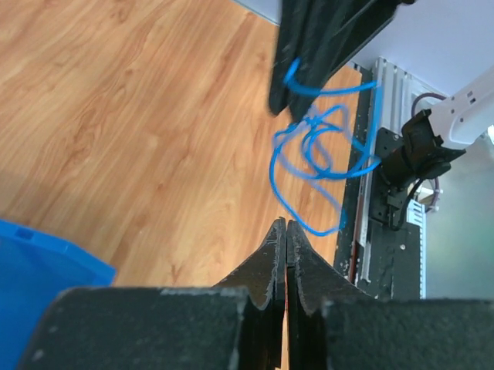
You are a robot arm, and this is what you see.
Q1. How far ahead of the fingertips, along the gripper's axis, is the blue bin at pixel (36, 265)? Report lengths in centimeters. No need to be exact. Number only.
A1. 6

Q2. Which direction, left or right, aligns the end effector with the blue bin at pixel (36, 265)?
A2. left

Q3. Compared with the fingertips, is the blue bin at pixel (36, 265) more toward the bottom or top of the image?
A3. bottom

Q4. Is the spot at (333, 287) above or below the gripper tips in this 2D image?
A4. below

